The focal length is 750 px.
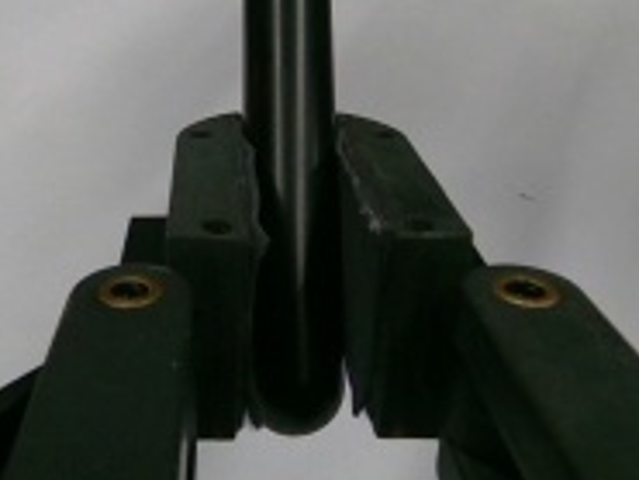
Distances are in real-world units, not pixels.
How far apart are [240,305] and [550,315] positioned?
30 millimetres

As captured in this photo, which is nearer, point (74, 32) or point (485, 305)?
point (485, 305)

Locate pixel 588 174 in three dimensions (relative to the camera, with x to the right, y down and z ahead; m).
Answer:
(0.086, -0.022, 0.250)

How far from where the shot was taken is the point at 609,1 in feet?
1.055

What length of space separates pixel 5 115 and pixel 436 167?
14.2 centimetres

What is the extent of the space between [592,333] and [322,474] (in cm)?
11.6

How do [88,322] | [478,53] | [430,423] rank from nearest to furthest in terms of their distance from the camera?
[88,322] < [430,423] < [478,53]

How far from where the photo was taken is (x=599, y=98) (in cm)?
27.7

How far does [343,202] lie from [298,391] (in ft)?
0.081

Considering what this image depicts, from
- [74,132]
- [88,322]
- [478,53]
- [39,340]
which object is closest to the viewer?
[88,322]

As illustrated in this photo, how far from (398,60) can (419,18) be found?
31mm

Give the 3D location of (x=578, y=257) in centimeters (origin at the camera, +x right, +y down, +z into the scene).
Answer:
(7.4, 0.5, 22.7)

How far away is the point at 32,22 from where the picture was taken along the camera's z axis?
10.58 inches

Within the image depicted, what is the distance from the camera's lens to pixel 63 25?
0.269 meters

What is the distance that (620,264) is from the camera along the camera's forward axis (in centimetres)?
22.7

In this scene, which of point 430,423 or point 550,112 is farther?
point 550,112

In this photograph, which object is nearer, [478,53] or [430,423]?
[430,423]

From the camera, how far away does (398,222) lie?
0.082 m

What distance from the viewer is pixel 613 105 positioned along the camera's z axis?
0.275 metres

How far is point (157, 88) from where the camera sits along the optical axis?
25.3 centimetres

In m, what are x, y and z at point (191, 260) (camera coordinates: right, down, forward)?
(-0.013, 0.002, 0.077)

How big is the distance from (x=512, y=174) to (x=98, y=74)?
0.472 ft

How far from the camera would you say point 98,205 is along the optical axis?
21.6cm
